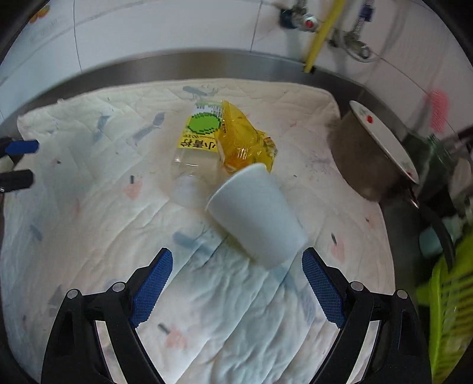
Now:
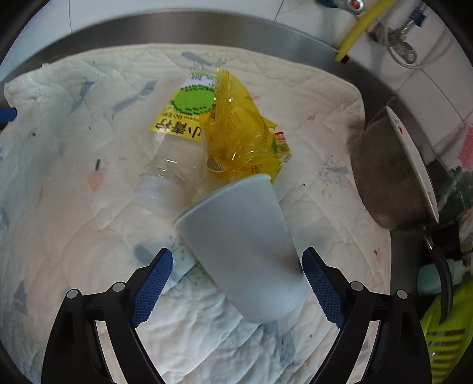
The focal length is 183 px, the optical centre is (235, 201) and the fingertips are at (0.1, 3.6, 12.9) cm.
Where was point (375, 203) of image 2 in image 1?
[357, 181]
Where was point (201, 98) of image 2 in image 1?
[208, 122]
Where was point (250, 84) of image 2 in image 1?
[240, 106]
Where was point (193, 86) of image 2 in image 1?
[200, 114]
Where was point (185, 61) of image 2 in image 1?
[186, 94]
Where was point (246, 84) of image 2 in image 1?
[238, 106]
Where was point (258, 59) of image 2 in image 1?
[243, 84]
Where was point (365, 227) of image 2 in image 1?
[353, 201]
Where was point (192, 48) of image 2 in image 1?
[190, 83]
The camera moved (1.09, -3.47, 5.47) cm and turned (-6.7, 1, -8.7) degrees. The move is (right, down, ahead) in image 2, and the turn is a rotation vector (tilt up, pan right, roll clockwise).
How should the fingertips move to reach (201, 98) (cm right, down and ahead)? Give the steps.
Match in image 1: (208, 122)
Lens distortion: too large to triangulate
Estimated depth: about 14.8 cm
Right of the camera: about -3.2 cm
Down from the camera: about -9.5 cm
Offset = (right, down, depth) - fingertips = (-3.2, -9.5, 14.8) - (0.1, 3.6, 12.9) = (-3.3, -13.1, 1.9) cm
Is that point where the fingertips would close? no
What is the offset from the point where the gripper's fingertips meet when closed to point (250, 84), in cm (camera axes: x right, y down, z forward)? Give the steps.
Match in image 1: (240, 106)
Lens distortion: too large to triangulate
Estimated depth: about 23.1 cm
Right of the camera: about 2.2 cm
Down from the camera: about -17.5 cm
Offset = (right, down, depth) - fingertips = (2.2, -17.5, 23.1) - (0.1, 3.6, 12.9) = (2.1, -21.1, 10.2) cm
Is that point where the fingertips would close? no
